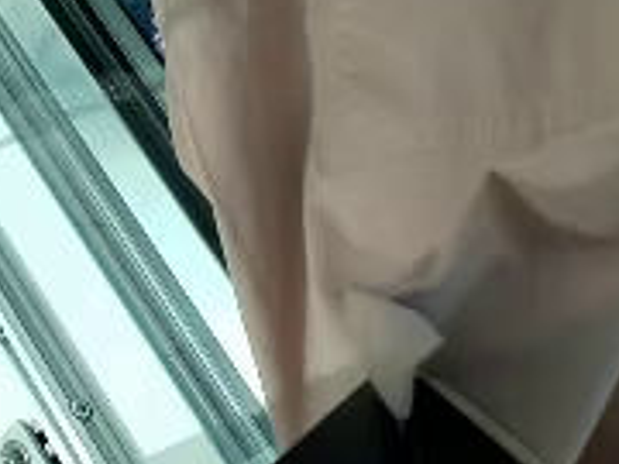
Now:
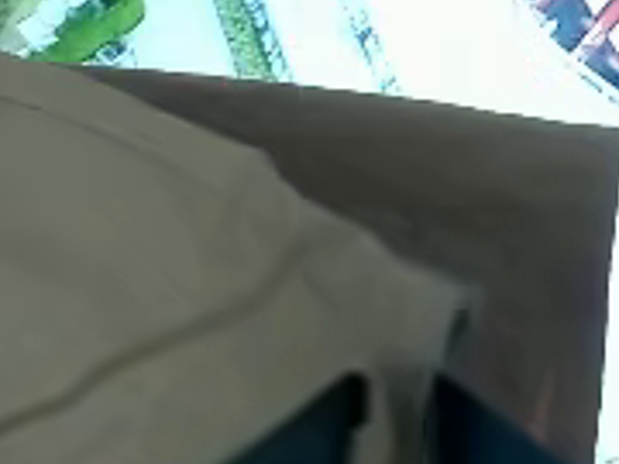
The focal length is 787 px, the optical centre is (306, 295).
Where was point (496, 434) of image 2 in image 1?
on the gripper
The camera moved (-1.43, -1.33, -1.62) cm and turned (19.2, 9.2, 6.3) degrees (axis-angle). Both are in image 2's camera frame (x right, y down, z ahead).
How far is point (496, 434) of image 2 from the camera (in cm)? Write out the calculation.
In image 1: it moves with the camera, so can't triangulate
Depth by eye: about 13.1 cm
